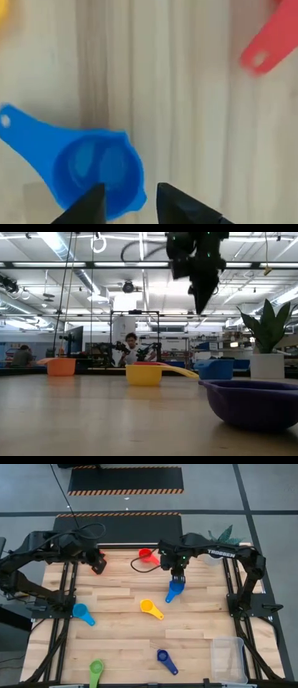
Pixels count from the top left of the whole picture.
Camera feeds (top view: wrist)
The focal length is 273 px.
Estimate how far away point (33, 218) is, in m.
0.289
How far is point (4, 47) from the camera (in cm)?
25.3
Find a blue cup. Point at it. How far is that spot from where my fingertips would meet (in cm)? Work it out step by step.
Where the fingertips would meet: pixel (135, 192), depth: about 10.9 cm
Blue cup: pixel (95, 170), depth: about 26.2 cm
Forward = object depth - fingertip depth = 26.2 - 10.9 = 15.3 cm
Right of the fingertips: about -2.4 cm
Down from the fingertips: about 0.5 cm
Total distance = sqrt(forward^2 + right^2 + down^2) = sqrt(15.3^2 + (-2.4)^2 + 0.5^2) = 15.5 cm
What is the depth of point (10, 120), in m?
0.231
